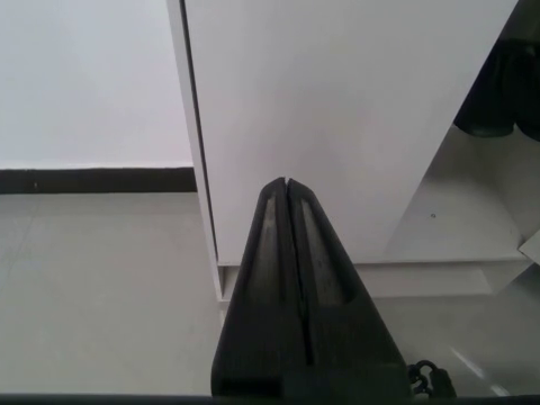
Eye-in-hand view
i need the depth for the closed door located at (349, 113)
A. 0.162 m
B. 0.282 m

B

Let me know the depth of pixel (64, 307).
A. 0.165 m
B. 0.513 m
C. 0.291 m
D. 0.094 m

B

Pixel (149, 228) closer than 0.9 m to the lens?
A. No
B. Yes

B

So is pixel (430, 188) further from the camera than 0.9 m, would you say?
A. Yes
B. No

B

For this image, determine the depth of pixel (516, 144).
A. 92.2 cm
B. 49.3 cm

B

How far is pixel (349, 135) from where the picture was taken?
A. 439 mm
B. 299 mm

B

